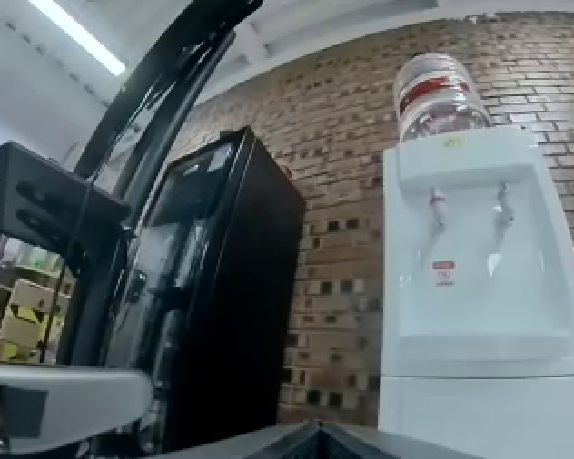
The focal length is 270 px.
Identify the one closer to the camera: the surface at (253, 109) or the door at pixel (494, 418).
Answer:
door at pixel (494, 418)
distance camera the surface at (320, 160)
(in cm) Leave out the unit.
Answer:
121.6
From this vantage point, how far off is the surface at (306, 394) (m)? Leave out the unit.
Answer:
0.724
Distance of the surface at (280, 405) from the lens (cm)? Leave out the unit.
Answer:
73.7
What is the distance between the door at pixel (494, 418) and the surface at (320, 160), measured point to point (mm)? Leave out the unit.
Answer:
1127
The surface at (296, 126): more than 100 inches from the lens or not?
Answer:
nope
